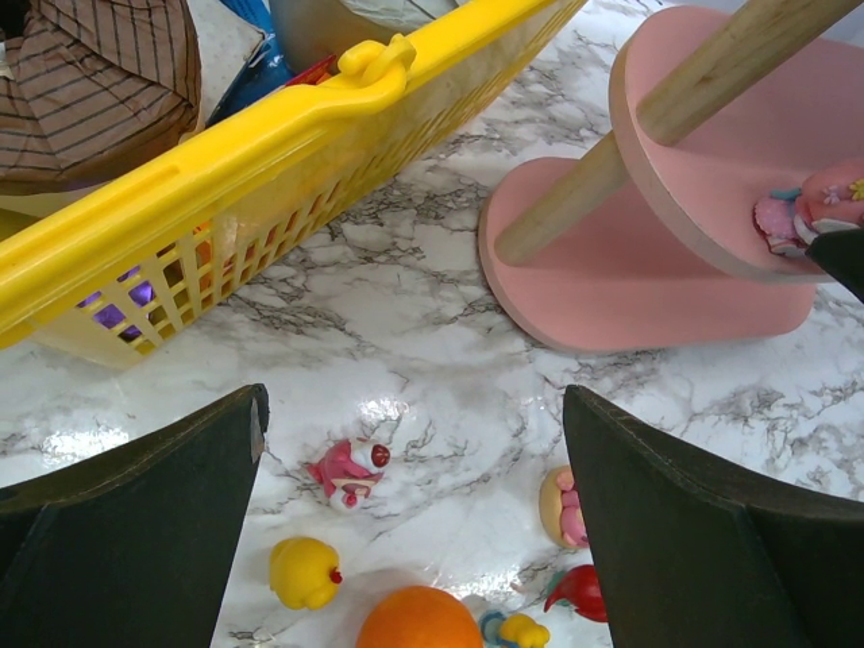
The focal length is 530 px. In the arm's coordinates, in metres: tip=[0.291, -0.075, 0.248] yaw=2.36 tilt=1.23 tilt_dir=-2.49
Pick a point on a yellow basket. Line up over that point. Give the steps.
Yellow basket: pixel (199, 219)
Spot straight below the gripper: (303, 464)
Gap right in the image: about -0.062 m
Gap up in the image: about 0.047 m
Image right, in the arm's axes = (cos(yaw), sin(yaw)) = (cos(2.36), sin(2.36)) = (-0.710, 0.704)
Image up, in the arm's axes = (-sin(yaw), cos(yaw)) = (-0.704, -0.710)
Move = gap right * image right + gap up * image up = -0.062 * (-0.710, 0.704) + 0.047 * (-0.704, -0.710) = (0.011, -0.077) m
Goal = tip + move = (0.291, -0.075) + (0.011, -0.077) = (0.302, -0.152) m
Distance to move = sqrt(0.011^2 + (-0.077)^2) = 0.078 m
Lined up to begin with (within 0.02 m)? 0.078 >= 0.02, so no
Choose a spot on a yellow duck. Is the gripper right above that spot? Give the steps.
Yellow duck: pixel (304, 563)
Spot straight below the gripper: (303, 464)
Gap right in the image: about -0.002 m
Gap up in the image: about -0.058 m
Image right, in the arm's axes = (cos(yaw), sin(yaw)) = (cos(2.36), sin(2.36)) = (-0.710, 0.704)
Image up, in the arm's axes = (-sin(yaw), cos(yaw)) = (-0.704, -0.710)
Move = gap right * image right + gap up * image up = -0.002 * (-0.710, 0.704) + (-0.058) * (-0.704, -0.710) = (0.042, 0.040) m
Goal = tip + move = (0.291, -0.075) + (0.042, 0.040) = (0.333, -0.035) m
Distance to move = sqrt(0.042^2 + 0.040^2) = 0.058 m
Lined up (within 0.02 m)? 0.058 >= 0.02, so no
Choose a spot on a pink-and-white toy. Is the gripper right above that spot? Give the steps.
Pink-and-white toy: pixel (353, 466)
Spot straight below the gripper: (303, 464)
Gap right in the image: about 0.022 m
Gap up in the image: about -0.005 m
Image right, in the arm's axes = (cos(yaw), sin(yaw)) = (cos(2.36), sin(2.36)) = (-0.710, 0.704)
Image up, in the arm's axes = (-sin(yaw), cos(yaw)) = (-0.704, -0.710)
Move = gap right * image right + gap up * image up = 0.022 * (-0.710, 0.704) + (-0.005) * (-0.704, -0.710) = (-0.012, 0.019) m
Goal = tip + move = (0.291, -0.075) + (-0.012, 0.019) = (0.279, -0.056) m
Distance to move = sqrt((-0.012)^2 + 0.019^2) = 0.022 m
Lined up (within 0.02 m)? 0.022 >= 0.02, so no
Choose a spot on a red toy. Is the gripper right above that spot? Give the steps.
Red toy: pixel (577, 587)
Spot straight below the gripper: (303, 464)
Gap right in the image: about 0.187 m
Gap up in the image: about -0.081 m
Image right, in the arm's axes = (cos(yaw), sin(yaw)) = (cos(2.36), sin(2.36)) = (-0.710, 0.704)
Image up, in the arm's axes = (-sin(yaw), cos(yaw)) = (-0.704, -0.710)
Move = gap right * image right + gap up * image up = 0.187 * (-0.710, 0.704) + (-0.081) * (-0.704, -0.710) = (-0.076, 0.189) m
Goal = tip + move = (0.291, -0.075) + (-0.076, 0.189) = (0.215, 0.114) m
Distance to move = sqrt((-0.076)^2 + 0.189^2) = 0.204 m
Lined up (within 0.02 m)? 0.204 >= 0.02, so no
